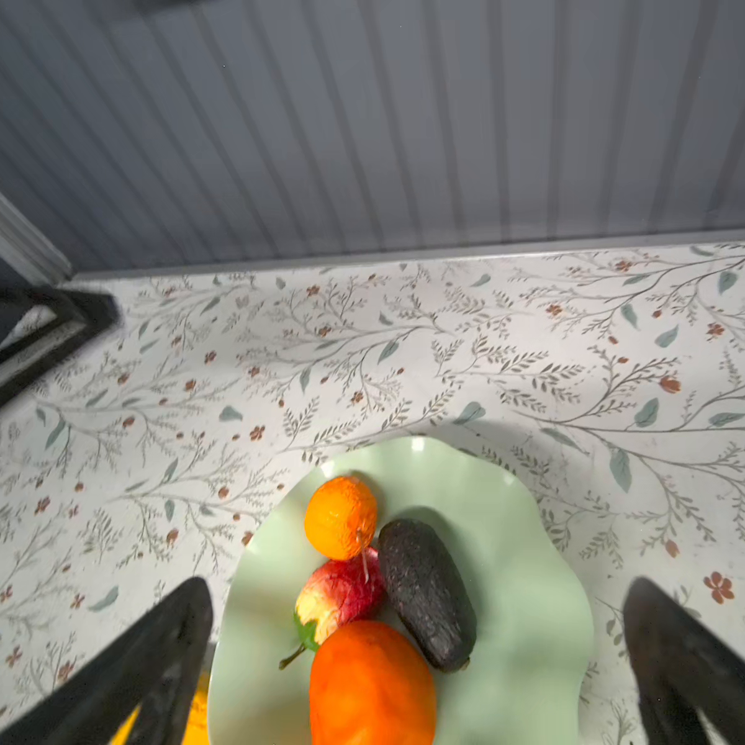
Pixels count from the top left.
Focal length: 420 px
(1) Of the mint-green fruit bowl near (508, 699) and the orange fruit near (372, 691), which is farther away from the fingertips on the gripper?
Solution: mint-green fruit bowl
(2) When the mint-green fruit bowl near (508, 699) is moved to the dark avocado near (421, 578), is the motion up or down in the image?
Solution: up
